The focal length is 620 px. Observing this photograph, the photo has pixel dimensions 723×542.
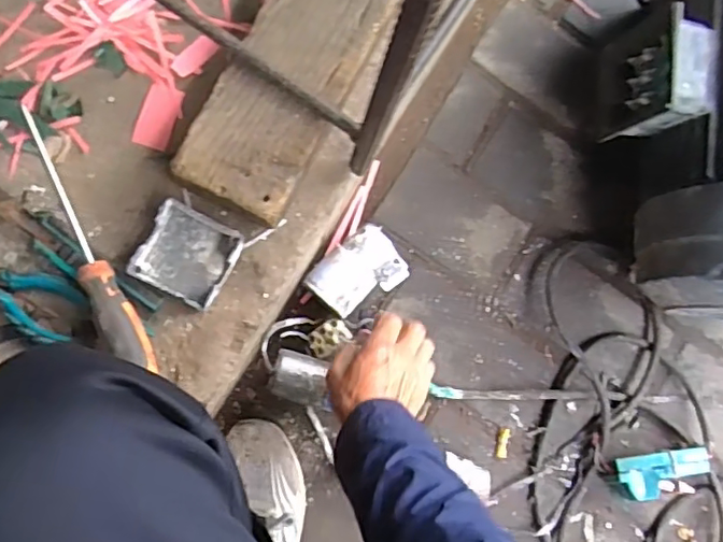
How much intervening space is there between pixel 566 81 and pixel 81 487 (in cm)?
78.0

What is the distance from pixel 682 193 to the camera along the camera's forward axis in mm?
679

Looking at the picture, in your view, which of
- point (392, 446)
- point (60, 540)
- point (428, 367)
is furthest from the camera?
point (428, 367)

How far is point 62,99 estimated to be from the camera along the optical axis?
0.559 m

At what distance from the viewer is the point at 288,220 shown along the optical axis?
0.573m

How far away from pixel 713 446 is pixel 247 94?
0.734m

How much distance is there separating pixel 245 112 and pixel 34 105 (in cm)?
19.7

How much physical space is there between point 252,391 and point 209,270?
23.1 centimetres

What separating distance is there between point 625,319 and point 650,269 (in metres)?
0.136

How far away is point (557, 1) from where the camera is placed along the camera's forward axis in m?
0.864

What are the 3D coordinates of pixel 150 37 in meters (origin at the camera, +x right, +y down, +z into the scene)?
(-0.194, -0.215, 0.571)

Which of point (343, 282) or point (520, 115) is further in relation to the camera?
point (520, 115)

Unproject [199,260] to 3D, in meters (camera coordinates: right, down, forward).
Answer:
(-0.145, -0.009, 0.558)

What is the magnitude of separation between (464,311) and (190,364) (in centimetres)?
36.7

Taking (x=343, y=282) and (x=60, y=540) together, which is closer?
(x=60, y=540)

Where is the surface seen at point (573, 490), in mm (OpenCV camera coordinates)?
(265, 275, 777)

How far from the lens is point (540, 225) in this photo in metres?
0.812

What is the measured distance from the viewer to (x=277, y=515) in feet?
2.176

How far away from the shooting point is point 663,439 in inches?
31.68

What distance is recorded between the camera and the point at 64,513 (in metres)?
0.271

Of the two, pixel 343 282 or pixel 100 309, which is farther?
pixel 343 282

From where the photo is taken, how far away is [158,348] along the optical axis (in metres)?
0.553

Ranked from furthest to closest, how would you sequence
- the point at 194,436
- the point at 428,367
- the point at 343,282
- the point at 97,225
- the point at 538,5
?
the point at 538,5, the point at 343,282, the point at 428,367, the point at 97,225, the point at 194,436
